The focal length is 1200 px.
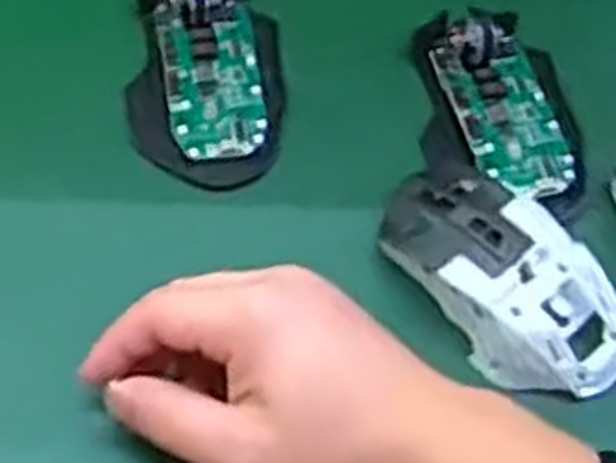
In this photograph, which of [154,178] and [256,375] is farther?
[154,178]

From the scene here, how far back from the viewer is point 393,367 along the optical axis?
1.493ft

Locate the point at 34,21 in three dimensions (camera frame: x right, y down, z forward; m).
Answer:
(-0.137, -0.104, 0.583)

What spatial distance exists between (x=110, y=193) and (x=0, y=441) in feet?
0.39

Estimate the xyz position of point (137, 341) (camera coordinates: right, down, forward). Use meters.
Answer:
(-0.064, 0.041, 0.455)

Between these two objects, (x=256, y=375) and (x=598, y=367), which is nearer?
(x=256, y=375)

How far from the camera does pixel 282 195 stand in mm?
545

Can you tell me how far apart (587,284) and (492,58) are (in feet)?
0.42

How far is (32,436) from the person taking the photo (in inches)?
19.48

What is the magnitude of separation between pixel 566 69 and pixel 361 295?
15.9 centimetres

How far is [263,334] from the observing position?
17.26 inches

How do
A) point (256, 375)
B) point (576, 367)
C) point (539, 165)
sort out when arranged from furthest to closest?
1. point (539, 165)
2. point (576, 367)
3. point (256, 375)

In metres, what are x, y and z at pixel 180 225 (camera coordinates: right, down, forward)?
(-0.057, -0.003, 0.538)

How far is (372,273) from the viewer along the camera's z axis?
0.54 metres

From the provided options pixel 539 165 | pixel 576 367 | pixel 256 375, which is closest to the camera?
pixel 256 375

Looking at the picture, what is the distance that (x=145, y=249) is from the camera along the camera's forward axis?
534mm

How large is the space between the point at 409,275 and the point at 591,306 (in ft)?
0.25

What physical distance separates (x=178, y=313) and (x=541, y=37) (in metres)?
0.25

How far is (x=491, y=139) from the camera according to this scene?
0.56m

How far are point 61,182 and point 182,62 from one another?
0.08 metres

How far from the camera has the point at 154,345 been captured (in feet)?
1.48

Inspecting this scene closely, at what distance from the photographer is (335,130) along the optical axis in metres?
0.56
